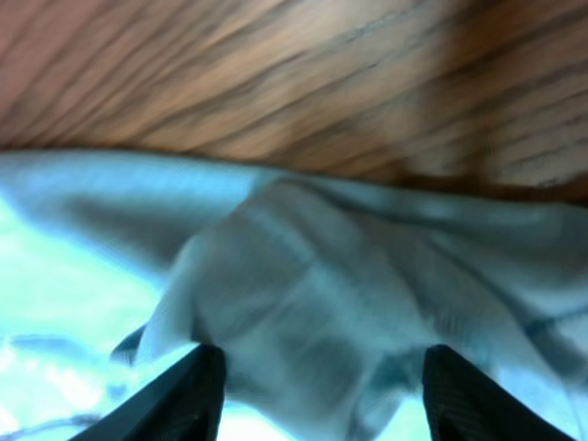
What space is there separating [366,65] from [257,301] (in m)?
0.063

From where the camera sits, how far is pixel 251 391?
0.348 feet

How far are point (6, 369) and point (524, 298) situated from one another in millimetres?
204

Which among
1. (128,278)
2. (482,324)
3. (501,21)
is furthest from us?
(128,278)

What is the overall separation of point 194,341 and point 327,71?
0.075m

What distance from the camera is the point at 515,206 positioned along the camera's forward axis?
89mm

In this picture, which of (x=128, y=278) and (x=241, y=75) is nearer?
(x=241, y=75)

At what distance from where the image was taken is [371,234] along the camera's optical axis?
0.318ft

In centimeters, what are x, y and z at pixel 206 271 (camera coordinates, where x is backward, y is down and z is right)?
(-10.6, 1.3, -2.3)

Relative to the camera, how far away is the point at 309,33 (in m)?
0.084

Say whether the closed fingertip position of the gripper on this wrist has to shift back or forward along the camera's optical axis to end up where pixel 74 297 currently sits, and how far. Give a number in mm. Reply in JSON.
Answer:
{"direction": "forward", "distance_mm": 44}

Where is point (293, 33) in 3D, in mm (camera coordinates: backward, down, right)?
(-85, -40, 0)

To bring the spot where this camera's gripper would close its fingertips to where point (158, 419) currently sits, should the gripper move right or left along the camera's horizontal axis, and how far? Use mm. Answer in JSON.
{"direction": "left", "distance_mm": 28}

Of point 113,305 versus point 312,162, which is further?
point 113,305

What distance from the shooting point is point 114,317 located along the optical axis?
139 millimetres

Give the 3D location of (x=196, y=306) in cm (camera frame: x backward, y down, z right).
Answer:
(-10.7, 2.3, -2.5)

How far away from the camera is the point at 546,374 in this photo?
9.4cm

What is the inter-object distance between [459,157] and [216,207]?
0.212ft

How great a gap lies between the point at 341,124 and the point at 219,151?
0.111 ft

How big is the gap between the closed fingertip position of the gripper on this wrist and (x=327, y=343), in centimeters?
0.9

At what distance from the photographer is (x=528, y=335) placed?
0.093 metres

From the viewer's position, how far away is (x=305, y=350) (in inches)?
4.11

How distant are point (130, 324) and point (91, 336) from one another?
0.88 inches

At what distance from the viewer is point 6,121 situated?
0.405 feet

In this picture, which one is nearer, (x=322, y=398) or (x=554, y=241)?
(x=554, y=241)

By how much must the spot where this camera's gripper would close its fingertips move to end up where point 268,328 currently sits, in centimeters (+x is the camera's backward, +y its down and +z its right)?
(-1.0, -0.6, -1.3)

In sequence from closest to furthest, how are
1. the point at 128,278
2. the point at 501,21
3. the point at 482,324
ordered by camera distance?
the point at 501,21
the point at 482,324
the point at 128,278
